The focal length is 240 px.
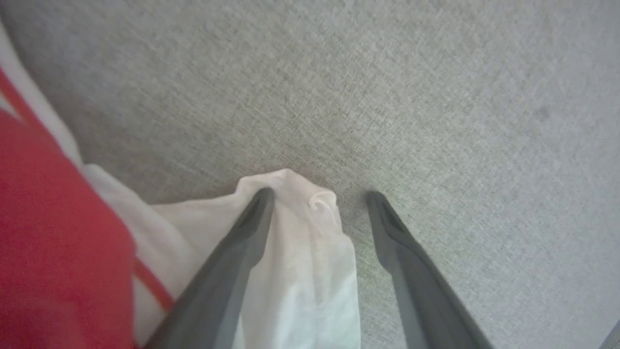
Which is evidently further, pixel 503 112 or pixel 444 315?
pixel 503 112

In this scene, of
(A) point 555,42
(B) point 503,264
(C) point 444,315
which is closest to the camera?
(C) point 444,315

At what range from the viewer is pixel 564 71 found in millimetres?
104

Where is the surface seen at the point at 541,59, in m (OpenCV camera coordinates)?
(0.099, -0.049, 0.099)

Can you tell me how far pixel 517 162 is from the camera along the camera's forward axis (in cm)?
10.8

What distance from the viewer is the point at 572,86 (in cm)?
10.7

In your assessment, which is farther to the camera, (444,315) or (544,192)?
(544,192)

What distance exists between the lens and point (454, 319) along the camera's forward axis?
2.27 inches

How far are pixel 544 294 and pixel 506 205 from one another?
8.0 centimetres

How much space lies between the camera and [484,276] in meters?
0.120

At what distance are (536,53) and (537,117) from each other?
28mm

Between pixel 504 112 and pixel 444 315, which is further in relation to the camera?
pixel 504 112

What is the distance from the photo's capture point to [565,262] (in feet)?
0.451

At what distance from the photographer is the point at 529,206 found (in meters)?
0.117

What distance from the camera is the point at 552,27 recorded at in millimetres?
98

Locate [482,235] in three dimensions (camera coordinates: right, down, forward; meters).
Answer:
(0.082, 0.030, 0.114)

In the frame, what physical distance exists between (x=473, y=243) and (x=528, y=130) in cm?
5.7

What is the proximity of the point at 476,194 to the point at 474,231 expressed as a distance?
0.74 inches

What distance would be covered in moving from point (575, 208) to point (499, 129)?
0.266 feet

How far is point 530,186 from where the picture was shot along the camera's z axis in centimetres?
11.4

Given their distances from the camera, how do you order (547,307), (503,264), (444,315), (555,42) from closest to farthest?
(444,315)
(555,42)
(503,264)
(547,307)

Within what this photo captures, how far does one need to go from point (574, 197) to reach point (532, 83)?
75 mm

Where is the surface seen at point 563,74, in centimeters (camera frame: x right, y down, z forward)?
(11.4, -4.5, 10.4)
